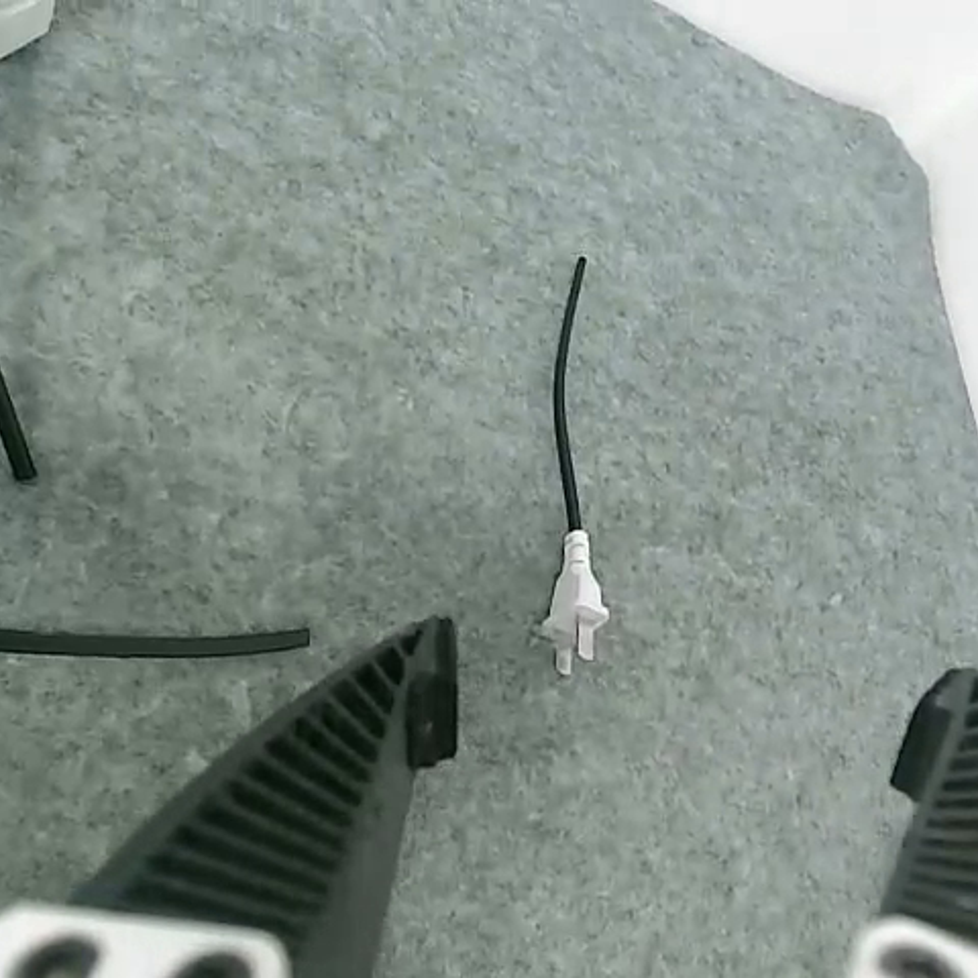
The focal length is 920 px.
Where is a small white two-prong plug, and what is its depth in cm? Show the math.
Position in the image: (577, 612)
Opposite edges: (554, 598), (607, 612)
Apparent size = √((607 − 554)² + (612 − 598)²) = 55 px
Physical size ≈ 1.9 cm
Depth = focal length × physical size ÷ apparent size = 920 × 1.9 ÷ 55 = 31.8 cm
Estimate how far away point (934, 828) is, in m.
0.093
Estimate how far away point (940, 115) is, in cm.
55.7
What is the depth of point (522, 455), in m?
0.342
